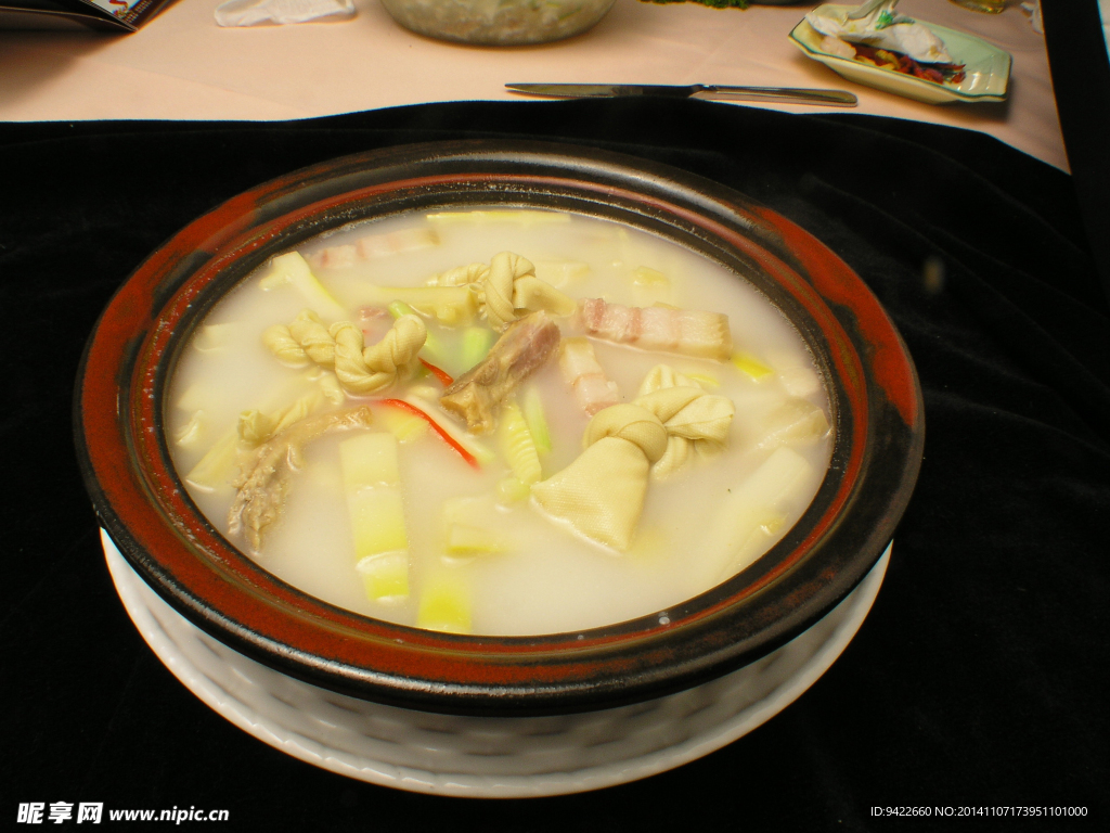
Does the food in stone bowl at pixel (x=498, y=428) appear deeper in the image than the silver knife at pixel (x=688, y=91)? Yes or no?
No.
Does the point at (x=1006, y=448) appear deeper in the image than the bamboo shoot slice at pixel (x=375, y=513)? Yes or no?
Yes.
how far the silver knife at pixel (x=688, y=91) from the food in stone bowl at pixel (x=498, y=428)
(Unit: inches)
12.8 in.
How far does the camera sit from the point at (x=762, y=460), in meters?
0.381 m.
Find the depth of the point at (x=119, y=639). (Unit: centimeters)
35.9 cm.
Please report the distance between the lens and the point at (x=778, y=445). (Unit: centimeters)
38.4 cm.
